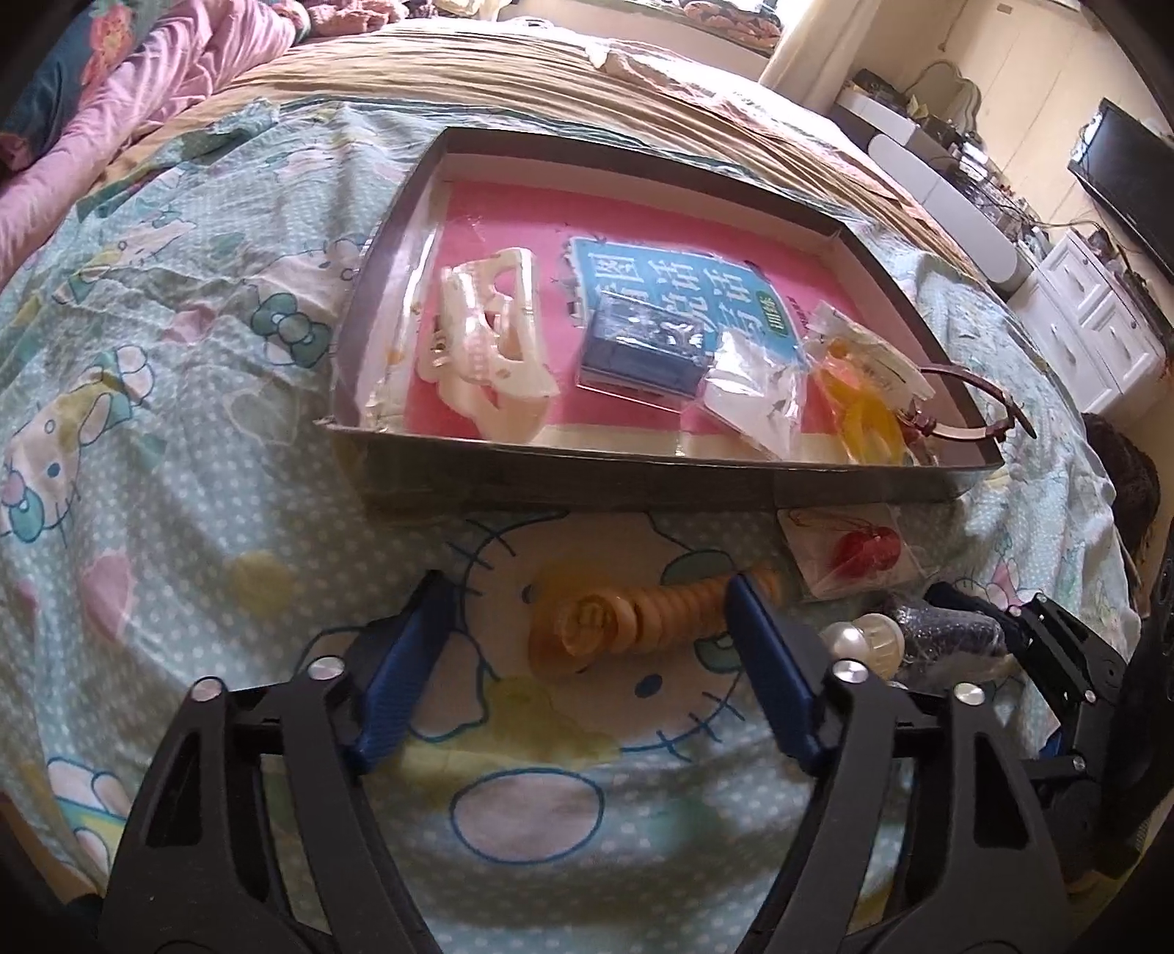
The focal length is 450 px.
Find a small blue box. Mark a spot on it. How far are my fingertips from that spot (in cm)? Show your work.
Where the fingertips would meet: pixel (585, 586), depth ≈ 13.1 cm
Small blue box: pixel (639, 345), depth ≈ 14.6 cm
Forward = object depth − fingertip depth = 14.6 − 13.1 = 1.5 cm
Right of the fingertips ≈ 1.8 cm
Down from the fingertips ≈ -7.6 cm
Straight-line distance = √(forward² + right² + down²) = √(1.5² + 1.8² + (-7.6)²) = 8.0 cm
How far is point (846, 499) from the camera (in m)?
0.16
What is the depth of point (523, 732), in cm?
9.9
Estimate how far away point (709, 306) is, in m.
0.21
